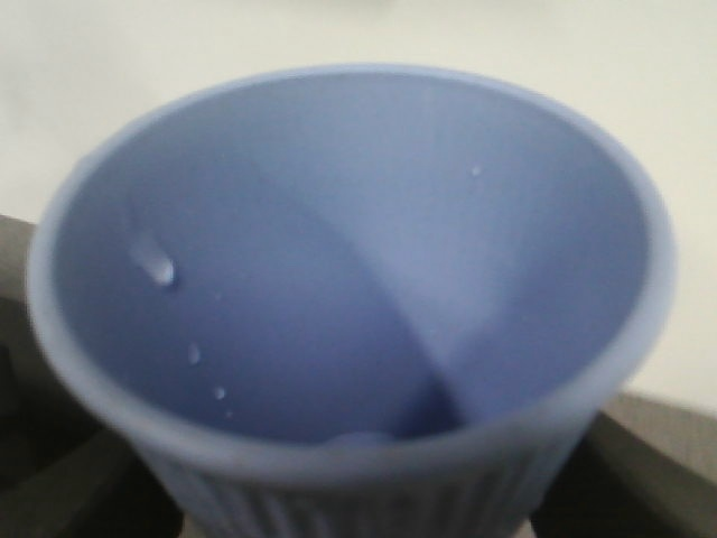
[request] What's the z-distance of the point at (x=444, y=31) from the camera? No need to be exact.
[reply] Roughly 348 millimeters
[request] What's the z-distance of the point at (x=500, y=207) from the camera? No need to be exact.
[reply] Roughly 115 millimeters
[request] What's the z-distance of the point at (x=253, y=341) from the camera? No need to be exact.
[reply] Roughly 130 millimeters
